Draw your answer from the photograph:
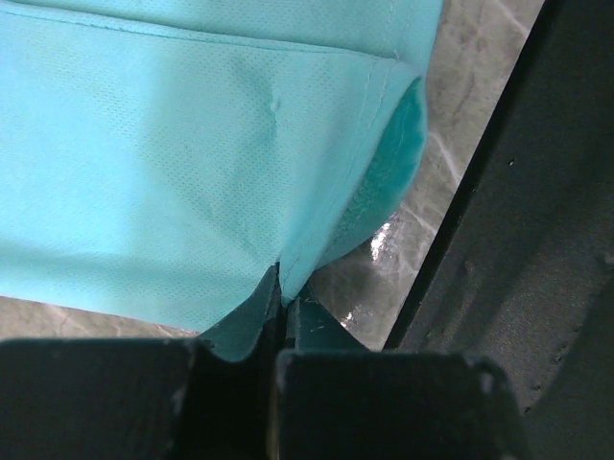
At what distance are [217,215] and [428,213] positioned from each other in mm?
81

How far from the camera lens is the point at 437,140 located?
0.451 ft

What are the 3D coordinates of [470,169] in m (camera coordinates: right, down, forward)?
(0.061, -0.024, 0.139)

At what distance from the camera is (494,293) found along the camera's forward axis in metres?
0.15

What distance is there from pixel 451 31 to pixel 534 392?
0.15 metres

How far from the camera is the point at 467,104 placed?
0.13m

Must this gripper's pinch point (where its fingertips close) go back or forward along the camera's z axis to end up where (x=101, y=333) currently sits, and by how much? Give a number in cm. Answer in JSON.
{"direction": "forward", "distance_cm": 2.0}

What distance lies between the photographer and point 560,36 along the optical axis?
12.5 cm

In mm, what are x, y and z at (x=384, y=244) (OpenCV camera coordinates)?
(31, 5, 150)

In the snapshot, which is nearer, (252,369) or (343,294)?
(252,369)

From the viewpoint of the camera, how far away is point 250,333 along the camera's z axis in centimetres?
8.3

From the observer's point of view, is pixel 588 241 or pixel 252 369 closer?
pixel 252 369

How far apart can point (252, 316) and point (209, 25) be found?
0.10m

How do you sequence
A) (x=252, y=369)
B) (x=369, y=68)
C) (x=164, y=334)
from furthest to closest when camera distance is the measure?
(x=164, y=334) > (x=369, y=68) > (x=252, y=369)

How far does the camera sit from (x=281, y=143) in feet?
0.45

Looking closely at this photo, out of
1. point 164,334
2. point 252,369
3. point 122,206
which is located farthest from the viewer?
point 164,334

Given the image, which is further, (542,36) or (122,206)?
(122,206)

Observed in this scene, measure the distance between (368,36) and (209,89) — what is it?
2.30 inches

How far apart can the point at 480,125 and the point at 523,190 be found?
29mm

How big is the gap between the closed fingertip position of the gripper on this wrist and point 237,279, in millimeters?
21

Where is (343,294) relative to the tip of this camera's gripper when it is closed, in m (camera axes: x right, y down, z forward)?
(0.022, 0.008, 0.007)

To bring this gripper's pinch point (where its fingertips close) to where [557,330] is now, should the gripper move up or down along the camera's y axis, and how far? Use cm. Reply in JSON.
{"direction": "down", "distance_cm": 2.2}

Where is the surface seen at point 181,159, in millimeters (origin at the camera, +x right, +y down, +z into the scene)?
(-46, -27, 140)

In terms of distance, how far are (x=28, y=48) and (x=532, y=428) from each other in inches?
9.98

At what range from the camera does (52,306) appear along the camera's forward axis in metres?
0.17

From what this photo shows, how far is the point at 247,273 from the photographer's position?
0.15m

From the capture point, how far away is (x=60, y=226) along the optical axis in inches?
5.96
